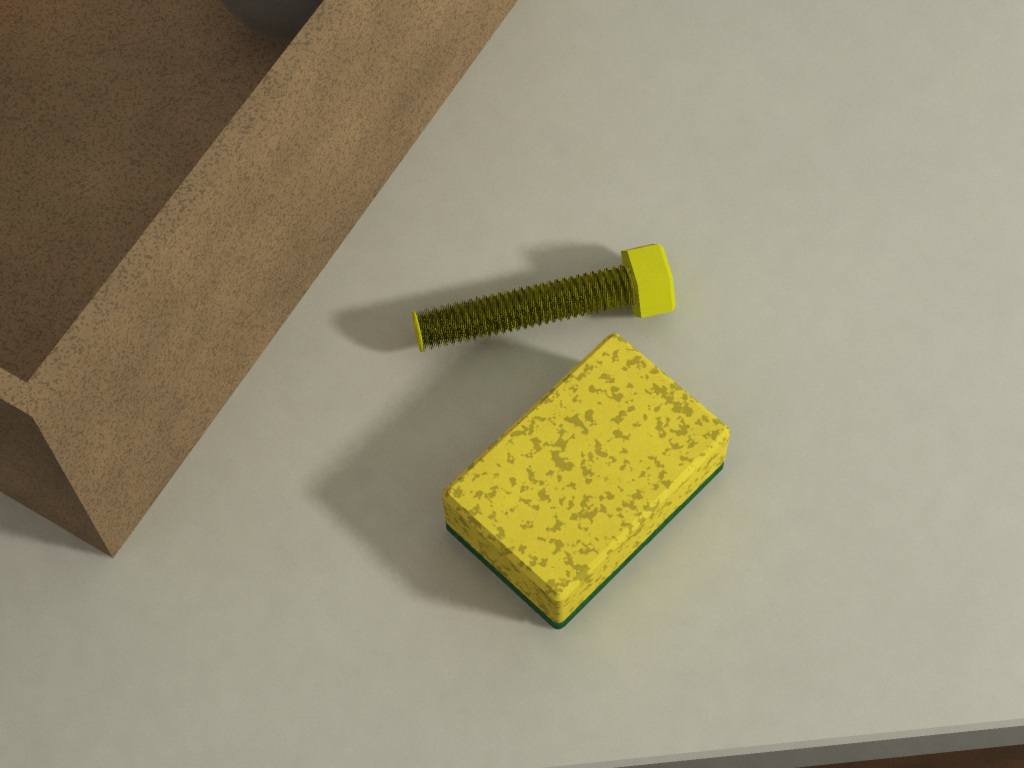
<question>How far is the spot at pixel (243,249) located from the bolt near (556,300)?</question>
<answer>~4.6 in</answer>
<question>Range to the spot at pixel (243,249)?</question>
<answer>Depth: 26.0 in.</answer>
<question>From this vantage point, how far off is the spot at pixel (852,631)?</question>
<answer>Somewhere near 26.5 in.</answer>
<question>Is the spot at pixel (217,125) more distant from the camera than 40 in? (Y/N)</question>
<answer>N.</answer>
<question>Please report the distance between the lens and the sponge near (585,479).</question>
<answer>It's about 26.1 in away.</answer>
